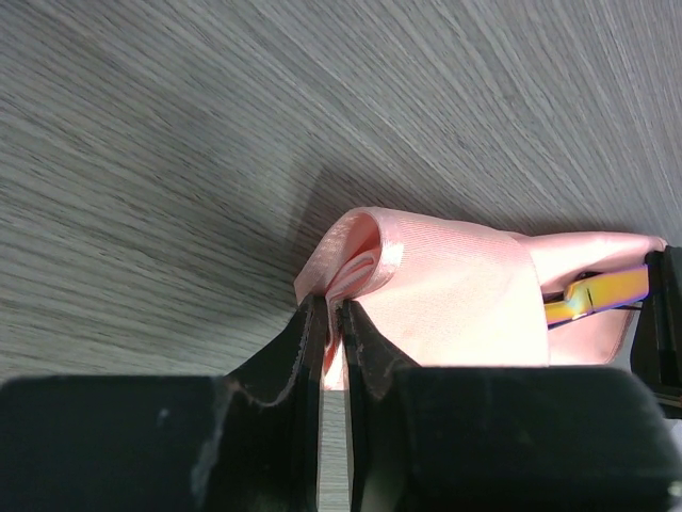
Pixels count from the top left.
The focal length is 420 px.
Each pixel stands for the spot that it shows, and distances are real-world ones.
How far would I have to move to get from point (582, 248) to point (421, 418) in a straight line? approximately 227 millimeters
Checking: how far is point (253, 322) from my camera right now? approximately 146 millimeters
Let me know the depth of point (506, 156). approximately 177 millimeters
Tell me how far into the scene point (582, 248) sits, measured from the camera. approximately 223 millimeters
Can you tell how far point (188, 150) is from the camera? approximately 111 millimeters
